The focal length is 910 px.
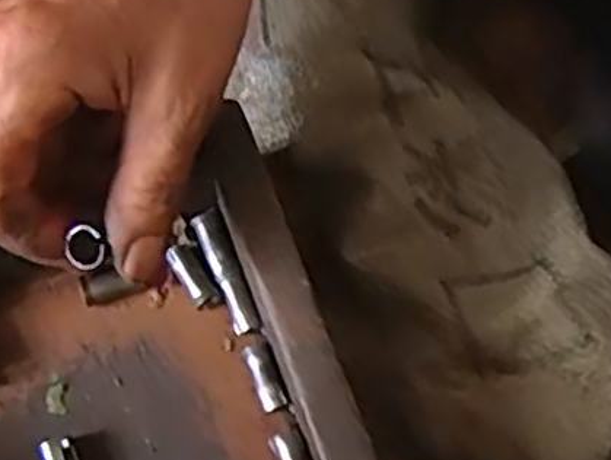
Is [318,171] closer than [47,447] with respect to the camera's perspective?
No

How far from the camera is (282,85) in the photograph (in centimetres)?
35.9

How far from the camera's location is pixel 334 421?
0.28m

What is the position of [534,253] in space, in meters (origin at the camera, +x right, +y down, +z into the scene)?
(0.090, 0.009, 0.362)

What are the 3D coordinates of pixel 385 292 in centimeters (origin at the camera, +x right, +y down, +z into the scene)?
(3.1, 2.4, 35.5)

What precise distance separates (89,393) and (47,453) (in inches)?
1.11

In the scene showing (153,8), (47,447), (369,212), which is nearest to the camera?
(153,8)

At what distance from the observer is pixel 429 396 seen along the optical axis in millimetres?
344

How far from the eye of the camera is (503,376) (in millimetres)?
343

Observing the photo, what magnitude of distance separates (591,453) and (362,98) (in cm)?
15.9

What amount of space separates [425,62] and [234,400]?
160mm

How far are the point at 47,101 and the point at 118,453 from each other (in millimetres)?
150

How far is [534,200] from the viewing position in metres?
0.38

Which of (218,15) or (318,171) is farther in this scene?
(318,171)

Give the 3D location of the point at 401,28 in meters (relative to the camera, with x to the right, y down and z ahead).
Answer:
(0.040, -0.084, 0.379)

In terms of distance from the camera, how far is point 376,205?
360 millimetres

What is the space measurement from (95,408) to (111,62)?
0.14 metres

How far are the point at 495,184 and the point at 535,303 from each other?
5.2 cm

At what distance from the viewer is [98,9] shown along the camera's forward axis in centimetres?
23.9

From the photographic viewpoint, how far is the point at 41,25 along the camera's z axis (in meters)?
0.23

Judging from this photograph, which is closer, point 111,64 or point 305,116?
point 111,64

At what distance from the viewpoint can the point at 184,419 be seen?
337mm

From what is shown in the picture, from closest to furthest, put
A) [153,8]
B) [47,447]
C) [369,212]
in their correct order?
[153,8]
[47,447]
[369,212]
